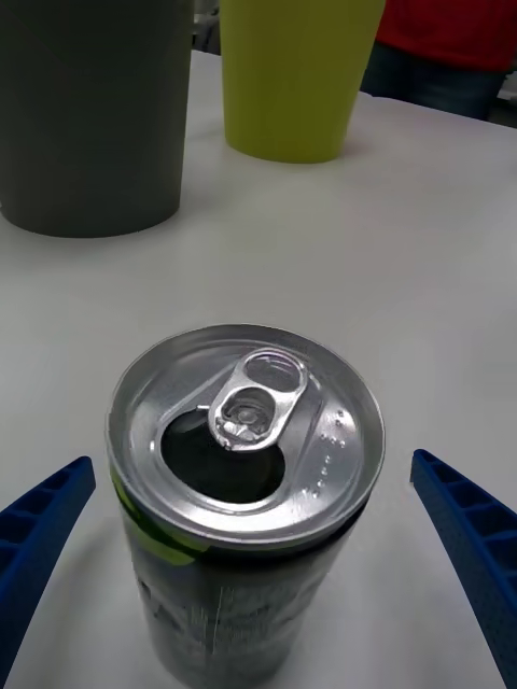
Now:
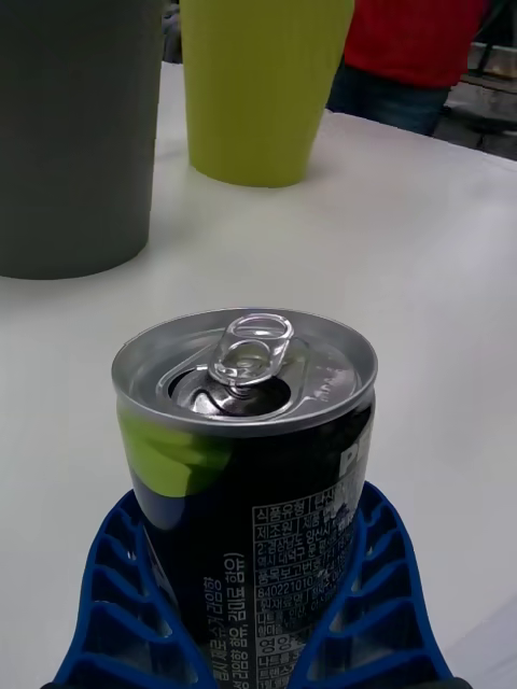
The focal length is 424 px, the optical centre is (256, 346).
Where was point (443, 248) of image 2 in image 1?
[477, 223]
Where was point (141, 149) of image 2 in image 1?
[174, 113]
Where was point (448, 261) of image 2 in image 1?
[481, 235]
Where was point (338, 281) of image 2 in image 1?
[364, 249]
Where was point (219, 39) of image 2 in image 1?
[256, 13]
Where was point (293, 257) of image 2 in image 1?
[320, 227]
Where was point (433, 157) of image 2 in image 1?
[476, 139]
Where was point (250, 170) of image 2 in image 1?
[283, 146]
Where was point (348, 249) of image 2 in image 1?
[377, 221]
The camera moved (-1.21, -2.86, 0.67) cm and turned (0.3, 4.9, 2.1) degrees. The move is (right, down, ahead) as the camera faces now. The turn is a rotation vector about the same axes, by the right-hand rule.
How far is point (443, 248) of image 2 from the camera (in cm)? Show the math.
Match in image 1: (477, 223)
Lens distortion: small
With the camera's turn undone = (477, 223) rotated by (-0.3, -4.9, -2.1) degrees = (428, 223)
Shift in y = 223 - 248 = -25 px
Pixels from centre = 223 - 346 = -123 px
Depth = (focal length * move down - pixels from centre * move ahead) / shift = (424 * (-2.86) - (-123) * 0.67) / (-25) = (-1212.64 - (-82.41)) / (-25) = -1130.23 / (-25) = 45.2 cm
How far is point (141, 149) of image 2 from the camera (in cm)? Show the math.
Match in image 1: (174, 113)
Lens distortion: small
With the camera's turn undone = (174, 113) rotated by (-0.3, -4.9, -2.1) degrees = (127, 115)
Shift in y = 115 - 149 = -34 px
Pixels from centre = 115 - 346 = -231 px
Depth = (focal length * move down - pixels from centre * move ahead) / shift = (424 * (-2.86) - (-231) * 0.67) / (-34) = (-1212.64 - (-154.77)) / (-34) = -1057.87 / (-34) = 31.1 cm
